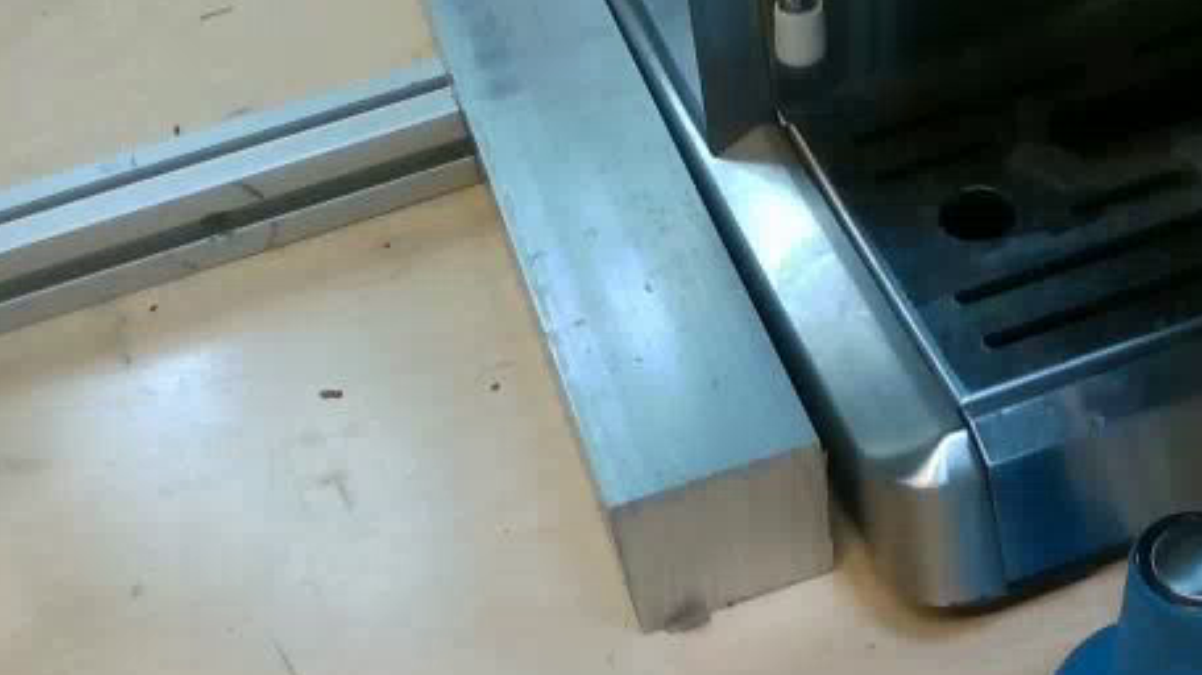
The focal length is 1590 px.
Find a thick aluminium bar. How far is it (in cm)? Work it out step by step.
Pixel: (612, 259)
Edge pixels: (500, 212), (676, 150)
Size in the image = √((676 - 500)² + (212 - 150)²) = 187 px
Actual size ≈ 5.0 cm
Depth = focal length · actual size / size in the image = 1590 · 5.0 / 187 = 42.5 cm
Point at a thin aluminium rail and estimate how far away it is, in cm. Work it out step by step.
Pixel: (138, 206)
Edge pixels: (118, 162), (156, 283)
Size in the image = √((156 - 118)² + (283 - 162)²) = 127 px
Actual size ≈ 3.8 cm
Depth = focal length · actual size / size in the image = 1590 · 3.8 / 127 = 47.6 cm
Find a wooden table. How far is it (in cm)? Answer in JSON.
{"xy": [349, 655], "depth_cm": 40.1}
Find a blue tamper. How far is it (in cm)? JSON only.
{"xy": [1171, 668], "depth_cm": 31.1}
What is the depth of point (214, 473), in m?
0.447
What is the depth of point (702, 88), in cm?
41.3
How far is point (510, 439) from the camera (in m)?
0.439
